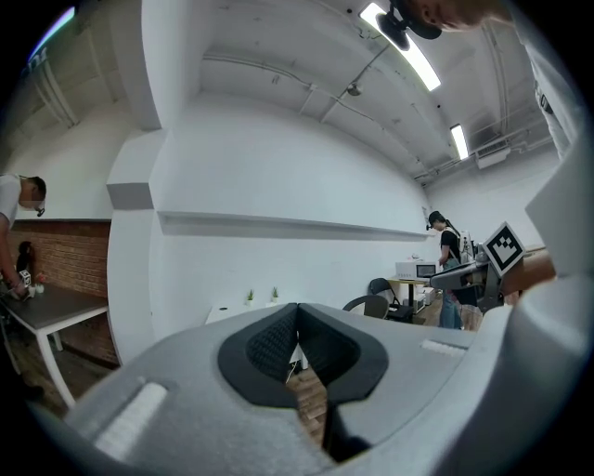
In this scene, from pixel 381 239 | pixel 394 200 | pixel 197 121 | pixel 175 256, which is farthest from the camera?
pixel 394 200

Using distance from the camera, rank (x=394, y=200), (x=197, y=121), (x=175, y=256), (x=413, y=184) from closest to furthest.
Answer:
(x=175, y=256) < (x=197, y=121) < (x=394, y=200) < (x=413, y=184)

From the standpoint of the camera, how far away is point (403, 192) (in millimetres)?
2579

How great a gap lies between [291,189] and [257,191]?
342mm

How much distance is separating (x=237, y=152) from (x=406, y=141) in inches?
138.40

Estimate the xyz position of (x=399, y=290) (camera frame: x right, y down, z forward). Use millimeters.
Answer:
(1841, 988, 2106)

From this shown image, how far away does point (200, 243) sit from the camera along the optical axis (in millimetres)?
1038

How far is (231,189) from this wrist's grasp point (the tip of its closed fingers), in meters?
1.203

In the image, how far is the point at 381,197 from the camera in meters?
2.063

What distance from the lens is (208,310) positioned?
95.9 cm

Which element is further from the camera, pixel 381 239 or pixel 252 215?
pixel 381 239

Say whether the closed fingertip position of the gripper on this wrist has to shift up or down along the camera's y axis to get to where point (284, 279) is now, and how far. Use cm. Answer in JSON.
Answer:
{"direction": "down", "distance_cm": 36.0}

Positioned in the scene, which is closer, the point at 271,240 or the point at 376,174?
the point at 271,240

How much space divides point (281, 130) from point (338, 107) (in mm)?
1030

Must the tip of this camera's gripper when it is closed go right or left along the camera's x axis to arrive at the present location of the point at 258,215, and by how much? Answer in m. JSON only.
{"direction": "left", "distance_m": 0.333}

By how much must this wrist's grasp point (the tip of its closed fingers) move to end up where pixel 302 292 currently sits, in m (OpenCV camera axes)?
(0.038, 0.511, 1.228)

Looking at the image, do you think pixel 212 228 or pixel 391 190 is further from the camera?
pixel 391 190

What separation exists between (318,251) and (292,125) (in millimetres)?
1624

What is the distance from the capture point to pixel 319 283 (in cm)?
144.1

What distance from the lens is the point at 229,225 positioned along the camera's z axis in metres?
1.175

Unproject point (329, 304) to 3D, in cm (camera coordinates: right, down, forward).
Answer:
(34.9, 76.1, 144.0)

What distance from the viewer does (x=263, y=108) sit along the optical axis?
1.410 meters

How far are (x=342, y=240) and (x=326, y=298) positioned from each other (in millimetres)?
723

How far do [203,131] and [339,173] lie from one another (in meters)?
1.629

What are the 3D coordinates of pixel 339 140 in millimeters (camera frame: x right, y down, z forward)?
(653, -1487, 1899)

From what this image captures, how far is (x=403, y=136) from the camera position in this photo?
2194 mm

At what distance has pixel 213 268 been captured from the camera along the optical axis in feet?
3.439
